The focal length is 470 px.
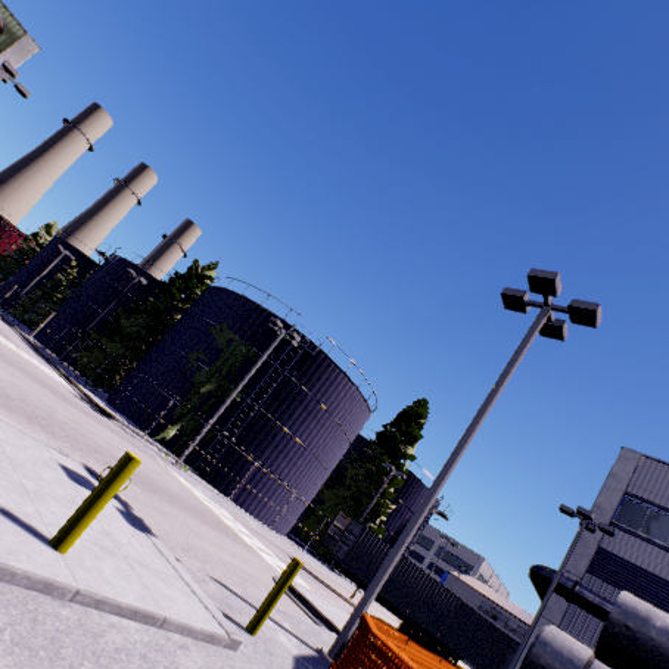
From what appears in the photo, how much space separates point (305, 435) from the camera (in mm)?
34051

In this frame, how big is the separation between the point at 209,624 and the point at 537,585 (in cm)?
2316

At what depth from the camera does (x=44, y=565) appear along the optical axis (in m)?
4.22

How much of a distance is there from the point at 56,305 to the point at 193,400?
122ft

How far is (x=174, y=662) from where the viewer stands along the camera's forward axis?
15.1 ft

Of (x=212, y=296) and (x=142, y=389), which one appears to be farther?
(x=212, y=296)

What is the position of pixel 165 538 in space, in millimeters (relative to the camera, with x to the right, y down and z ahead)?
(-3611, 4371, 9644)

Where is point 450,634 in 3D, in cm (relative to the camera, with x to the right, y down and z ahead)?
(632, 1659, 2517)

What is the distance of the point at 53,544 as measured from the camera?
15.4ft

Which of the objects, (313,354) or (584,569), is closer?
(584,569)

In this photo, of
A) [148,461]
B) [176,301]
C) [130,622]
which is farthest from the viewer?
[176,301]

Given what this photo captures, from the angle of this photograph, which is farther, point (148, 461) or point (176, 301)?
point (176, 301)

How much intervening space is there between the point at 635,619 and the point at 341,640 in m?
5.51

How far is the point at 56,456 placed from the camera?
8.34 meters

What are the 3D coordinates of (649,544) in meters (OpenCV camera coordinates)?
(15.16, 10.25, 22.76)

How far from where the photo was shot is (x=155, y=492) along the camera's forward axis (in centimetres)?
1393

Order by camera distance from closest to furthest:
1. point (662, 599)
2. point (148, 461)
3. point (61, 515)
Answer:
point (61, 515)
point (148, 461)
point (662, 599)

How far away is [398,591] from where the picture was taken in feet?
82.0

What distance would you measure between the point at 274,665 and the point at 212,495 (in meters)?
19.7

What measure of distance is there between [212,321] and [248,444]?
382 inches

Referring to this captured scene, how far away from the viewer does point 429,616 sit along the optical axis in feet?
82.4

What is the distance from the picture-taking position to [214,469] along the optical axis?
30.8m

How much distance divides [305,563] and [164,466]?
11721mm
